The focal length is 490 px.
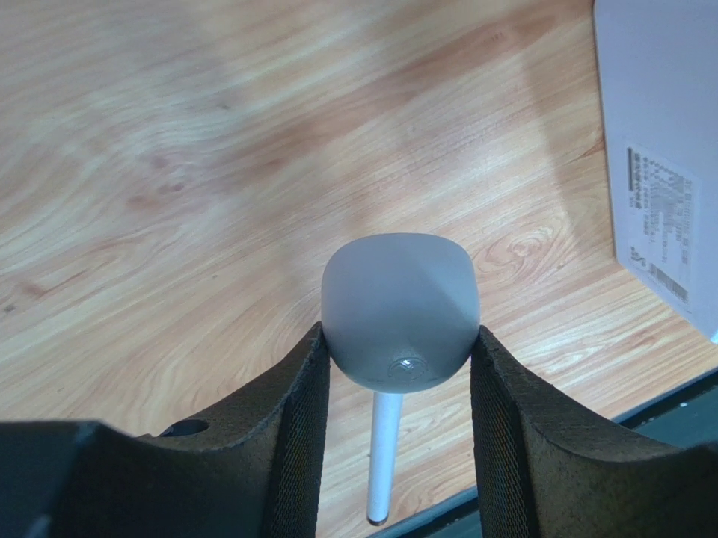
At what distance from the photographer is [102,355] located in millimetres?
235

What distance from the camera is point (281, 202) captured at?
21.2 cm

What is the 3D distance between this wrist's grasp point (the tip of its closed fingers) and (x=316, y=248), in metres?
0.09

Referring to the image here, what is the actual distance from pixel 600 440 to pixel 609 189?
0.20 m

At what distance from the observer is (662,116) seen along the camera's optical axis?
172mm

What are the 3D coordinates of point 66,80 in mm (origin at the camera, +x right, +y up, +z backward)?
(-101, 66, -179)

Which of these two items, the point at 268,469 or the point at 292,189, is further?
the point at 292,189

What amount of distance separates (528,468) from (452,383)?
0.689 ft

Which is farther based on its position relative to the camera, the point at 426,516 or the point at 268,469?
the point at 426,516

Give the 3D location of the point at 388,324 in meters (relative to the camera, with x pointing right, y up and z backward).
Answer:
(0.008, -0.014, -0.124)

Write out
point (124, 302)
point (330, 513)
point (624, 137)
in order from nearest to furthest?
point (624, 137) → point (124, 302) → point (330, 513)

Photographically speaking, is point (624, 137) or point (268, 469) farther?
point (624, 137)

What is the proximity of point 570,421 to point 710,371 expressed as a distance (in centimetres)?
32.5

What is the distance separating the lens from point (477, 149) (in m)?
0.21

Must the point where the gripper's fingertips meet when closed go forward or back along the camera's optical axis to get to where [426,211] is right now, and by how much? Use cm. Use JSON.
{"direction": "forward", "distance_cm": 7.5}

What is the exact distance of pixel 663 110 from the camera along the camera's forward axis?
0.557 ft

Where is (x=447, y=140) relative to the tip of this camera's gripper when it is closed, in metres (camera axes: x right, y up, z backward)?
(0.025, 0.076, -0.060)

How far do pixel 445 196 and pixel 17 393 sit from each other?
8.56 inches

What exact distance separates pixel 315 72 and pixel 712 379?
0.34 meters

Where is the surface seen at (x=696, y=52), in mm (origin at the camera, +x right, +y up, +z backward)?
(108, 69, -144)

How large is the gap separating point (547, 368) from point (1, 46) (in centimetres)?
29.3

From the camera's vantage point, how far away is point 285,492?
0.282ft

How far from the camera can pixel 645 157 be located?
191mm

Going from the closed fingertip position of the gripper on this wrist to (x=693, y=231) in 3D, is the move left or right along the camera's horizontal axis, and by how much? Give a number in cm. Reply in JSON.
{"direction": "right", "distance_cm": 11.7}

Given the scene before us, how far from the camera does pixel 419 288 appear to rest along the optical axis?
12.5cm

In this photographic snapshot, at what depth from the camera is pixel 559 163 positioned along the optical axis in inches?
8.71

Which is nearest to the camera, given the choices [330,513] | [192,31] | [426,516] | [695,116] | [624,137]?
[695,116]
